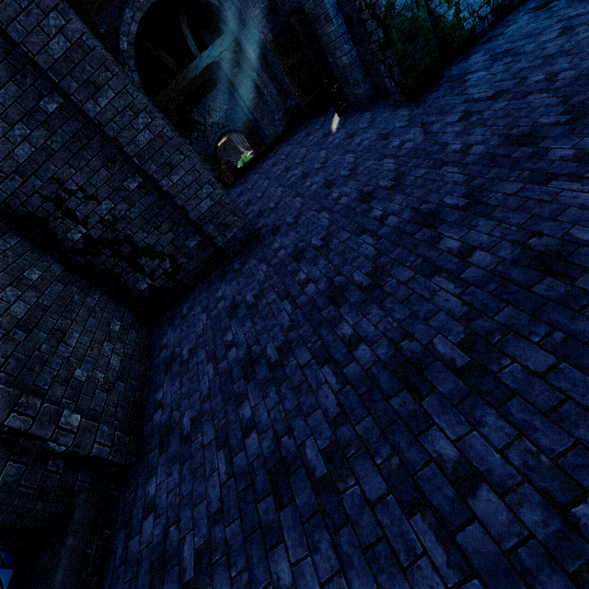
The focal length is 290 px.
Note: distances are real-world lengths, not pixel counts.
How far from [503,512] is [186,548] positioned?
2713mm

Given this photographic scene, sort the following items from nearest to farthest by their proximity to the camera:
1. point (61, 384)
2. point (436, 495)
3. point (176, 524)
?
1. point (436, 495)
2. point (176, 524)
3. point (61, 384)

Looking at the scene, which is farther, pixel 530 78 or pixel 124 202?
pixel 124 202

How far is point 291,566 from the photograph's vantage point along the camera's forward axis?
2.18m

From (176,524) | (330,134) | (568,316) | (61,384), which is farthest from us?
(330,134)

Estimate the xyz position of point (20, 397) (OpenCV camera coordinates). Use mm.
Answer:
(-3156, 1183, 3395)

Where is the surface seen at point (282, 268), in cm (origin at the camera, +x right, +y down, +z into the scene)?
(-22, -46, 512)

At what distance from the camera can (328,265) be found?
4367 millimetres

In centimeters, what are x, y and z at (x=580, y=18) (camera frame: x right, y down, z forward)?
(456, -439, 470)

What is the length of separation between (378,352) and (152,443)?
3.40 m

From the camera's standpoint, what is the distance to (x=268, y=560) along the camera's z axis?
229cm

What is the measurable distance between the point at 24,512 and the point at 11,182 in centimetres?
513

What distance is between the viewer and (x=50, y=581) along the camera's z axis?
271cm

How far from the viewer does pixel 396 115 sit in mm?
6527

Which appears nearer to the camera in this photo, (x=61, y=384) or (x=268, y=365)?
(x=268, y=365)

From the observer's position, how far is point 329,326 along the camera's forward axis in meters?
3.54

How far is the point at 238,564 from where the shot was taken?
240 cm

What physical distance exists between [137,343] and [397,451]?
5452 mm

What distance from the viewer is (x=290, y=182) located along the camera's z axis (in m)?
7.80

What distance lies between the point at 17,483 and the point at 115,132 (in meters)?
5.10

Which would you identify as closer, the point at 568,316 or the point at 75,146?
the point at 568,316

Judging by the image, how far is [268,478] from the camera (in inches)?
108

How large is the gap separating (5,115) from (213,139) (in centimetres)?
1853
